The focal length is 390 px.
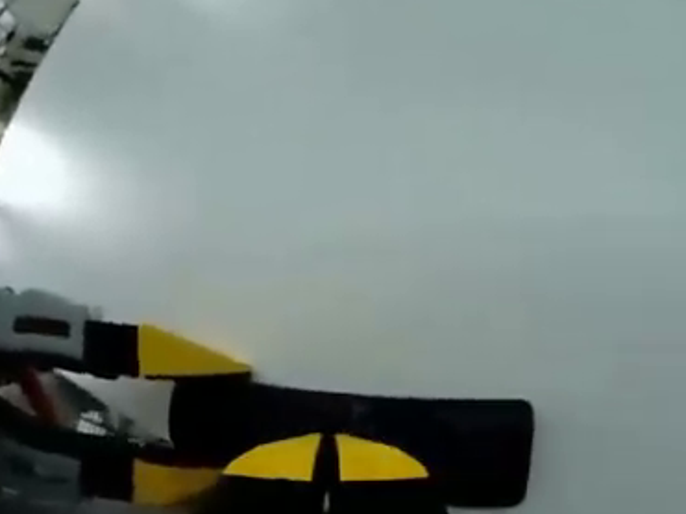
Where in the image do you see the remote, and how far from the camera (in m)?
(468,440), 0.109 m

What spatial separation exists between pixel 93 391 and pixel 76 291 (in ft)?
0.253

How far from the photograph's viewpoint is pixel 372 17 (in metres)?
0.187

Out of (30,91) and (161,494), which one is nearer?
(161,494)

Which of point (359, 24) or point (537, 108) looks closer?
point (537, 108)

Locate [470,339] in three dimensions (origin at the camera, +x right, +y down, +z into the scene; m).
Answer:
(0.045, 0.029, 0.130)

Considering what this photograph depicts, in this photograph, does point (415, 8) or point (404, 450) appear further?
point (415, 8)

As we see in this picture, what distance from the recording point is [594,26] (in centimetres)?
13.4

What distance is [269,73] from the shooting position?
206 mm

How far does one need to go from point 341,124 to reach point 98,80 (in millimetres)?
322

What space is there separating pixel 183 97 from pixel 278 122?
0.317ft

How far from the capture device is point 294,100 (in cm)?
19.1

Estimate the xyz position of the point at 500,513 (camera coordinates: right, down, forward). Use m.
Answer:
(0.056, 0.090, 0.108)

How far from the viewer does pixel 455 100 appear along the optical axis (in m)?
0.155

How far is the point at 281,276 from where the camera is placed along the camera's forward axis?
0.167m

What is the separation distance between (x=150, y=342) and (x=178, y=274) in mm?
70

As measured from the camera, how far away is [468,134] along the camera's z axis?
148 mm

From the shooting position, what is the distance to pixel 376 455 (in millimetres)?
96

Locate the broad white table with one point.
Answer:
(468,104)
